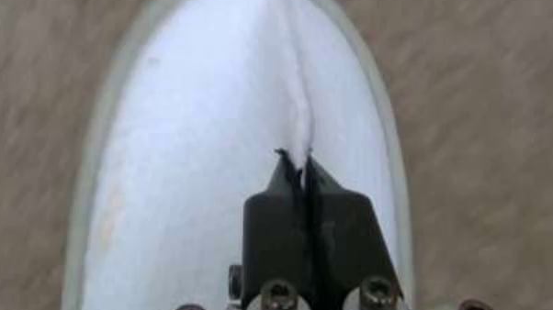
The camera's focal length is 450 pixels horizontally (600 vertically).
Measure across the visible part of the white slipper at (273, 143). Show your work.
Actual size ≈ 12.7 cm
Edge pixels: (74, 200), (391, 111)
Size in pixels = √((391 − 74)² + (200 − 111)²) = 329 px
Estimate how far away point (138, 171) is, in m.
0.157
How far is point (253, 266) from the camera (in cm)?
10.1
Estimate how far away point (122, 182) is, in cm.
15.7
